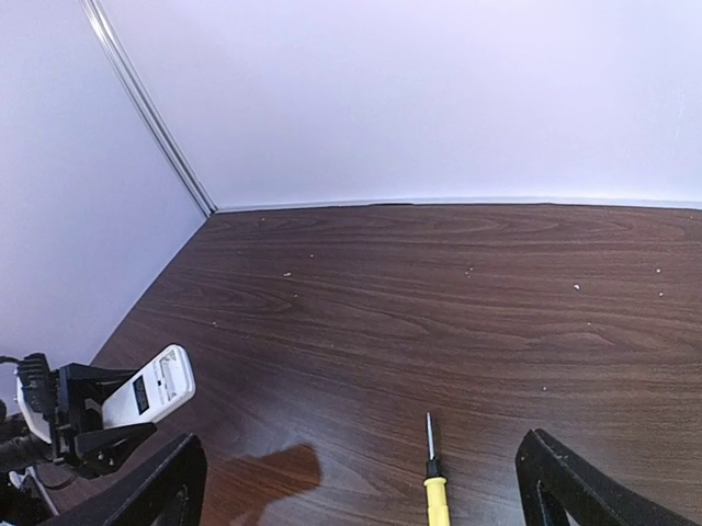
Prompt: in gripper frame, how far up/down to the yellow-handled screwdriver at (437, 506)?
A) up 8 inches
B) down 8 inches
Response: B

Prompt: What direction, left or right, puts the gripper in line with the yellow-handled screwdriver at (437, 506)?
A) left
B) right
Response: B

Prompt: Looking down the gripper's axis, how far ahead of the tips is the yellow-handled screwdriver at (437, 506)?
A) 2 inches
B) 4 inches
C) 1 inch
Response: B

